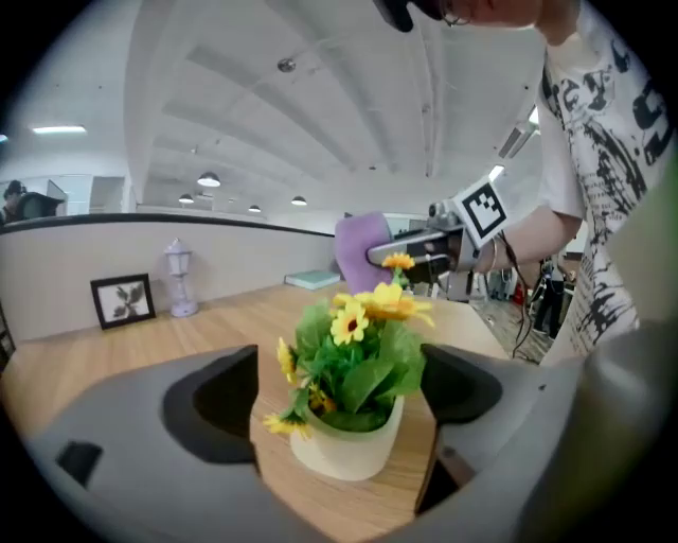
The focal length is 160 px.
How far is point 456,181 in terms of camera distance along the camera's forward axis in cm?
394.5

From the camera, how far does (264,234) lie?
1.881 feet

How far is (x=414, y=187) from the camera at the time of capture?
4.604 metres

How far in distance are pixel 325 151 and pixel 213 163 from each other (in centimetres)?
332.6

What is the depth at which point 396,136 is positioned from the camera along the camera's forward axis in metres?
2.902

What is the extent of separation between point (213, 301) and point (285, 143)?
4550 millimetres

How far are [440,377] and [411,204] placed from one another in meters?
5.774

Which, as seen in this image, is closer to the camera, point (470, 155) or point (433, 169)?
point (470, 155)

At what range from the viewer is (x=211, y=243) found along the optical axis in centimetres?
40.0

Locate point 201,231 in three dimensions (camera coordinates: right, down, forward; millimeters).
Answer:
(-395, -112, 368)

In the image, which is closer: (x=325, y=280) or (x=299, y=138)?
(x=325, y=280)

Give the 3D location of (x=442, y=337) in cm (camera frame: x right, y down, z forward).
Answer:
(24.4, 16.0, 32.5)

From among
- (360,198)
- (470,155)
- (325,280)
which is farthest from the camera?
(360,198)

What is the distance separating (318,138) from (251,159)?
7.004 ft

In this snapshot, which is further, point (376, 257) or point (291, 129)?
point (291, 129)

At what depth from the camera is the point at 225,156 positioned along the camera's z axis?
3297mm

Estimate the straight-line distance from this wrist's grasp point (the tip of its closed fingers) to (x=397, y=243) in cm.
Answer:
13.7

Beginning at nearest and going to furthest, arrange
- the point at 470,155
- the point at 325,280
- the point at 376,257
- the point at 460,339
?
1. the point at 376,257
2. the point at 460,339
3. the point at 325,280
4. the point at 470,155

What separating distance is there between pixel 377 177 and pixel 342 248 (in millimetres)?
5736

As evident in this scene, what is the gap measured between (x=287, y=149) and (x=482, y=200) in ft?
16.141

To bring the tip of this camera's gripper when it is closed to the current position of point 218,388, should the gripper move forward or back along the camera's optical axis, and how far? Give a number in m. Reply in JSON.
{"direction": "back", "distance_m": 0.064}

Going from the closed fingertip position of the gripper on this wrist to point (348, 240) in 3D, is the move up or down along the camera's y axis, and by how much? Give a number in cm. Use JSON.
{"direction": "up", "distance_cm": 9.7}

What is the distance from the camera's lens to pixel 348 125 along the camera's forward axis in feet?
9.036

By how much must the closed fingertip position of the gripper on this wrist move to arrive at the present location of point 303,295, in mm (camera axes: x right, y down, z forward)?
(-141, 39, 470)

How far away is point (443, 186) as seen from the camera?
4211mm

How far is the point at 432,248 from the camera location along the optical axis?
180 millimetres

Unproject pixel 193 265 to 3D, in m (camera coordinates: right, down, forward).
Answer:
(-0.415, -0.014, 0.361)
